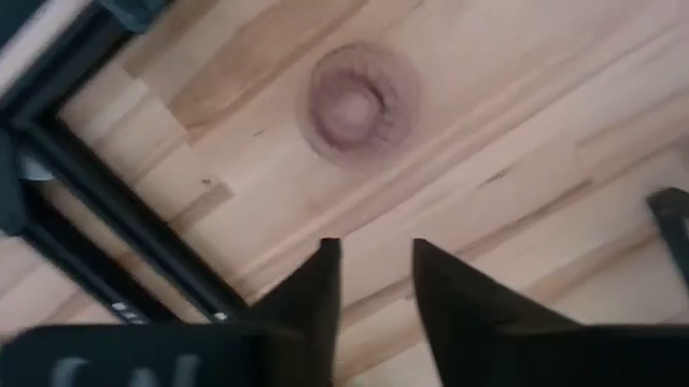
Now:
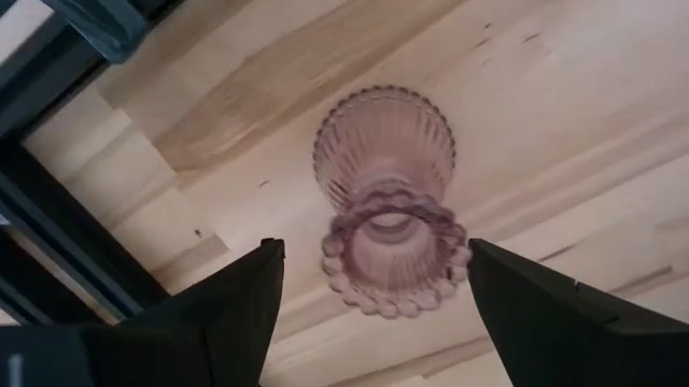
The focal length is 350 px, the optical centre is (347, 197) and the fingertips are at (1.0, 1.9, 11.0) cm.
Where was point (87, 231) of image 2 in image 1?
[114, 186]
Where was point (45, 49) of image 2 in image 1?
[83, 28]
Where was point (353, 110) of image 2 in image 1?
[329, 63]
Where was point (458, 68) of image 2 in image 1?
[405, 23]
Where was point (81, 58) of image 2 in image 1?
[108, 35]
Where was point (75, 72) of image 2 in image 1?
[104, 47]
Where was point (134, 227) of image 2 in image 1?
[152, 181]
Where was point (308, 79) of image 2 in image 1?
[290, 41]
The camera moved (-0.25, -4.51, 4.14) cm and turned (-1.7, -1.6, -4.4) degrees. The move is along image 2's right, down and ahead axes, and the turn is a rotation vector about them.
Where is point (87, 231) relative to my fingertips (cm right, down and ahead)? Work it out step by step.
In image 1: (114, 186)
Lens distortion: small
With the camera's turn undone = (114, 186) rotated by (1.7, 1.6, 4.4) degrees = (129, 159)
Shift in y = 159 - 231 = -72 px
Pixels from centre = 159 - 197 = -38 px
Depth = (focal length * move down - pixels from centre * move ahead) / shift = (350 * (-4.51) - (-38) * 4.14) / (-72) = (-1578.5 - (-157.32)) / (-72) = -1421.18 / (-72) = 19.7 cm
Right of the camera ~ -14.8 cm
Down from the camera ~ 2.0 cm
From the fingertips = (right, down, depth) - fingertips = (-14.8, 2.0, 19.7) - (1.0, 1.9, 11.0) = (-15.8, 0.1, 8.7) cm
Between the fingers? no
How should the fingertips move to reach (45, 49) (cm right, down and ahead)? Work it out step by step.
In image 1: (83, 28)
Lens distortion: small
With the camera's turn undone = (83, 28) rotated by (1.7, 1.6, 4.4) degrees = (108, -1)
Shift in x = 108 - 45 = 63 px
Pixels from centre = 108 - 347 = -239 px
Depth = (focal length * move right - pixels from centre * move ahead) / shift = (350 * (-0.25) - (-239) * 4.14) / 63 = (-87.5 - (-989.46)) / 63 = 901.96 / 63 = 14.3 cm
Right of the camera ~ -12.5 cm
Down from the camera ~ -6.1 cm
From the fingertips = (right, down, depth) - fingertips = (-12.5, -6.1, 14.3) - (1.0, 1.9, 11.0) = (-13.5, -8.0, 3.3) cm
Between the fingers? no
